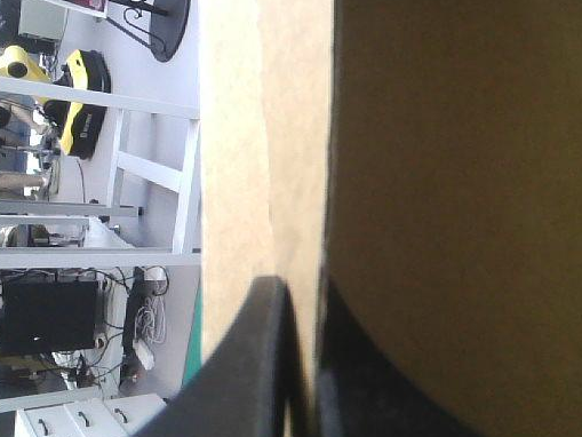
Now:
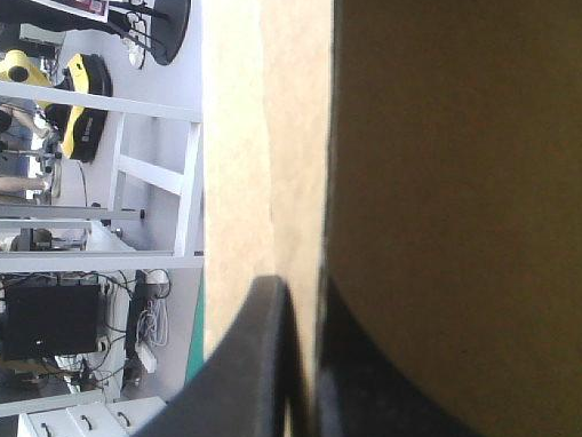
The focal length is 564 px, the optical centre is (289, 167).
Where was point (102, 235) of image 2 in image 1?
[100, 231]
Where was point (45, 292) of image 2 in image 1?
[42, 288]
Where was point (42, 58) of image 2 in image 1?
[41, 54]
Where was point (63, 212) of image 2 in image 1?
[61, 208]
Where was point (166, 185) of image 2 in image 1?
[165, 182]
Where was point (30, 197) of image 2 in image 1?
[28, 193]
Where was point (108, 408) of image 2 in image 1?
[105, 405]
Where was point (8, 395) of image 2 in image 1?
[5, 391]
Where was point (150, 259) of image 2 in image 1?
[148, 256]
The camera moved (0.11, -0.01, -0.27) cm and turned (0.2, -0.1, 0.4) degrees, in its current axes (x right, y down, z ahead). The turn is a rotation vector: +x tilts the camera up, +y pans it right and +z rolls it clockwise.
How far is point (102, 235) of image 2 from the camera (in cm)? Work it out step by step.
In image 1: (100, 231)
Lens distortion: small
Corrected for the turn = (100, 231) rotated by (-0.2, 0.1, -0.4) degrees = (101, 234)
Shift in x = 101 - 102 = -1 px, too small to triangulate
Depth by eye ≈ 302.5 cm
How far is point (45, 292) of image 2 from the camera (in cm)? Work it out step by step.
In image 1: (42, 288)
Lens distortion: small
Corrected for the turn = (42, 288) rotated by (-0.2, 0.1, -0.4) degrees = (44, 292)
Shift in x = 44 - 45 = -1 px, too small to triangulate
Depth by eye ≈ 252.7 cm
